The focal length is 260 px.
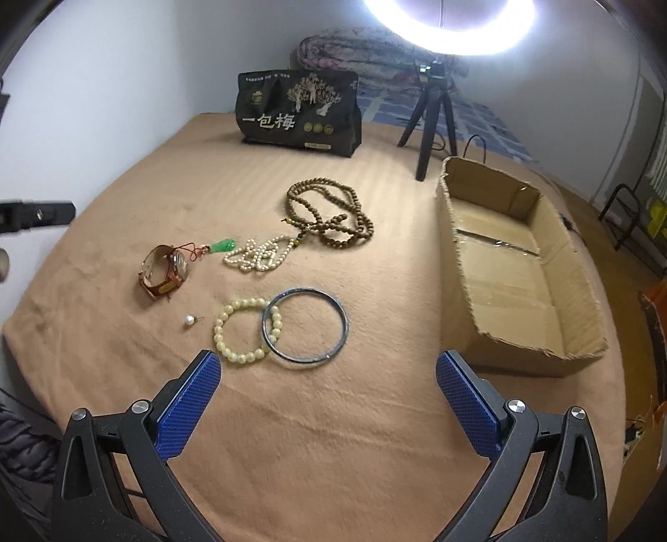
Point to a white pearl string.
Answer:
[258, 254]

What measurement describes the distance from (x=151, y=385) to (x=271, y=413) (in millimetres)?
113

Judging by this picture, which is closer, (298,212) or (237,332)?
(237,332)

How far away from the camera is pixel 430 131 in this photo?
33.2cm

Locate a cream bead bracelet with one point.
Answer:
[217,334]

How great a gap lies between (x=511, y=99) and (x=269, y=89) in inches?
60.73

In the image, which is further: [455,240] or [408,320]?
[408,320]

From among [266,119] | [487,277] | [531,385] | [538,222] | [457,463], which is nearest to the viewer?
[457,463]

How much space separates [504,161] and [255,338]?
2.079 feet

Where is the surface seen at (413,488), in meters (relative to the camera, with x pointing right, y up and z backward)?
(0.061, -0.149, -0.129)

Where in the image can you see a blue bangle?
(308, 291)

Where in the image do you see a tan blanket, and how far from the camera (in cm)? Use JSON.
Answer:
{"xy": [291, 417], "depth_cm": 16.4}

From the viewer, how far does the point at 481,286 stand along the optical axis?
0.229m

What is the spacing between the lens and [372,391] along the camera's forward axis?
17.6 cm

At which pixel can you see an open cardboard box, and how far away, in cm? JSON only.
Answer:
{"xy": [508, 283], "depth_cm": 23.1}

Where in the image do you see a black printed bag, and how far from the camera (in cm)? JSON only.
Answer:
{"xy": [297, 113], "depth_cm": 37.4}

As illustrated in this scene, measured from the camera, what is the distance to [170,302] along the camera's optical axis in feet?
0.726

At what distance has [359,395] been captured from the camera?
175 millimetres

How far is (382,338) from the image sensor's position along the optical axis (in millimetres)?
203

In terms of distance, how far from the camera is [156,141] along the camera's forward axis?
0.472 meters

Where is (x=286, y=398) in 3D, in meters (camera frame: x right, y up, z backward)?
(-0.030, -0.089, -0.172)

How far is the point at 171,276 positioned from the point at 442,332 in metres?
0.257

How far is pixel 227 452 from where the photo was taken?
14.4cm
